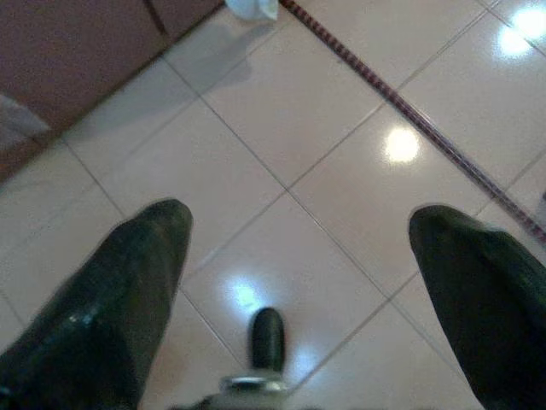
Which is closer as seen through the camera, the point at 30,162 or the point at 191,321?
the point at 191,321

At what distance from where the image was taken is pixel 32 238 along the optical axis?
0.753m

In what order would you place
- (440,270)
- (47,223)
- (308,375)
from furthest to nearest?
(47,223)
(308,375)
(440,270)

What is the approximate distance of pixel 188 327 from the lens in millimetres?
675

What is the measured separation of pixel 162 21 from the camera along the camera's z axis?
770 millimetres

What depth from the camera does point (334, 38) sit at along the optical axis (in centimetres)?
76.7

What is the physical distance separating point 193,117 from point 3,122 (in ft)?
1.268

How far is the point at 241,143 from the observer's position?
74.9 cm

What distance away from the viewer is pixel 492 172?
0.697m

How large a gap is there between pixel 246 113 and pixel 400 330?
54.3 centimetres

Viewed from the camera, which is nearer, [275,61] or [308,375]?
[308,375]

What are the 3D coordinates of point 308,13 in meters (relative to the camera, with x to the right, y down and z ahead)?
(0.085, -0.432, 0.788)

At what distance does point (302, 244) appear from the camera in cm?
69.4

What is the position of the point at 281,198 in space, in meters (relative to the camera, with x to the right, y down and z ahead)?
(0.019, -0.003, 0.716)

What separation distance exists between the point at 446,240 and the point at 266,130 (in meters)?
0.690

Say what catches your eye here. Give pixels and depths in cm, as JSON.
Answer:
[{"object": "tiled floor", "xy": [325, 154], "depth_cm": 72.8}]

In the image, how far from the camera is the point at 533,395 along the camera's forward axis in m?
0.060

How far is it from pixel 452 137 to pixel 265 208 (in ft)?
1.382
